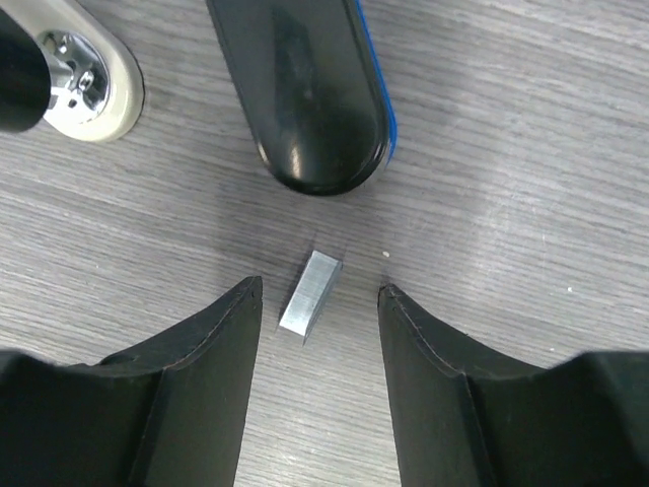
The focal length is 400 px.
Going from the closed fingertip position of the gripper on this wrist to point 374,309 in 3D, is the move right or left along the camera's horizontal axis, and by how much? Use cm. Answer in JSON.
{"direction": "right", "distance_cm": 2.2}

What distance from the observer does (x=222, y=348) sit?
0.093 m

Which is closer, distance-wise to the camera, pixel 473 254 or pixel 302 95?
pixel 302 95

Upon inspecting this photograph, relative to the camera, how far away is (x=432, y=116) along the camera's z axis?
13.0 centimetres

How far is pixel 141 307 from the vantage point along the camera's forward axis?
0.164 metres

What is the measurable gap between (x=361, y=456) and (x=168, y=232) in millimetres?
129

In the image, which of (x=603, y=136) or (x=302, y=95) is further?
(x=603, y=136)

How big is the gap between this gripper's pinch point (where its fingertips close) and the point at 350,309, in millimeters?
16

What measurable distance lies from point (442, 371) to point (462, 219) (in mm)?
83

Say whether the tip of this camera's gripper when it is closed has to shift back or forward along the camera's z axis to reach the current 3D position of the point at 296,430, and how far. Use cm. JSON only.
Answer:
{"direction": "forward", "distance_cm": 2.8}

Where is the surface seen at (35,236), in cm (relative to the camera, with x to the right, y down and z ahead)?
(-11.6, -0.2, 15.8)

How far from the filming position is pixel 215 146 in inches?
5.50

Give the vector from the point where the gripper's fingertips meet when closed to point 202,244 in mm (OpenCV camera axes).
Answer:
(-45, -18, 3)

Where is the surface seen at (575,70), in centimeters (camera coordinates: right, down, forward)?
(7.8, -5.4, 12.2)

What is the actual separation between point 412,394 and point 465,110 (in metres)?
0.091

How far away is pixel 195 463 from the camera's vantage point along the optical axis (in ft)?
0.252

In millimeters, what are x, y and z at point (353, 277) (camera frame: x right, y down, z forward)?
(10, 13, 151)

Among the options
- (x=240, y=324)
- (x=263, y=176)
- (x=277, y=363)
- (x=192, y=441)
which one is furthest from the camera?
(x=277, y=363)

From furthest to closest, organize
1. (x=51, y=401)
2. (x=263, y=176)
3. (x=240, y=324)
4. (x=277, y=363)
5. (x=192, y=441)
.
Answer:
(x=277, y=363) > (x=263, y=176) > (x=240, y=324) > (x=192, y=441) > (x=51, y=401)

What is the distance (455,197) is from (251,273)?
8.0 cm

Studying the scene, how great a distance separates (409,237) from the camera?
0.472 feet

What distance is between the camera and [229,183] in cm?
14.4

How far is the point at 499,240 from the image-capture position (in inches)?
5.56

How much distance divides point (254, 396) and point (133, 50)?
14.2cm

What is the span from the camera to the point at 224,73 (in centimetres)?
13.2

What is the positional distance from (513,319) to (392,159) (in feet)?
0.251

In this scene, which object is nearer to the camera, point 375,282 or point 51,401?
point 51,401
